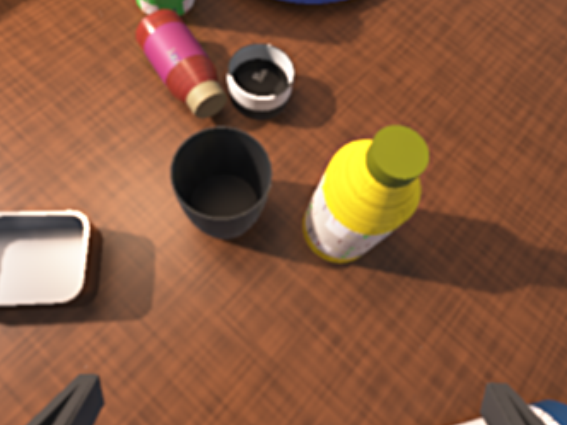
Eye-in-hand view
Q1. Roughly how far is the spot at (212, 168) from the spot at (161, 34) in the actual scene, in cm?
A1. 11.5 centimetres

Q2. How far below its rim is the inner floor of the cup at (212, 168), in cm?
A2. 6.7 centimetres

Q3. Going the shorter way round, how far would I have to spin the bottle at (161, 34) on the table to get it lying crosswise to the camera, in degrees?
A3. 56 degrees

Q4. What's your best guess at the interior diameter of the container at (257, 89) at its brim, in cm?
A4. 5.2 centimetres

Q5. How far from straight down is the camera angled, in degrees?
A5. 19 degrees

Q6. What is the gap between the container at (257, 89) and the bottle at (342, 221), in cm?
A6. 8.2 centimetres

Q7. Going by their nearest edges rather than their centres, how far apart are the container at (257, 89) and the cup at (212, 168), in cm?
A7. 5.1 centimetres

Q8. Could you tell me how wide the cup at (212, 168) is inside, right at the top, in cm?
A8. 6.3 centimetres

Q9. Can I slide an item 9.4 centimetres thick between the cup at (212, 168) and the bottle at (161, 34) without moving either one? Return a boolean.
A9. false

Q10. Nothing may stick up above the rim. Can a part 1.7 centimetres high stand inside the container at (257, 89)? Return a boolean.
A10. true

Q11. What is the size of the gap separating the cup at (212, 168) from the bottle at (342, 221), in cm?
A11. 3.2 centimetres

